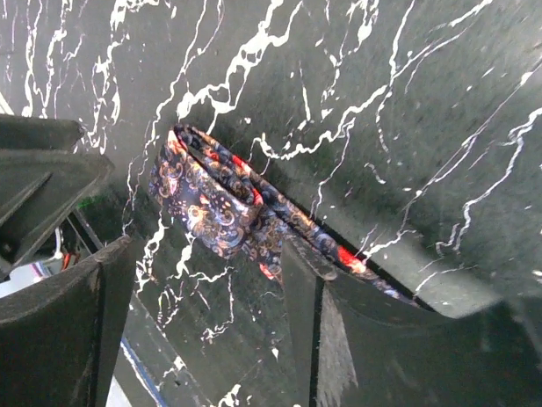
Where does the patterned fabric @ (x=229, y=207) sit laterally compared with the fingertips?

Right 1.0 cm.

How much approach distance remains between the fingertips and the patterned fabric?

Around 4.6 cm.

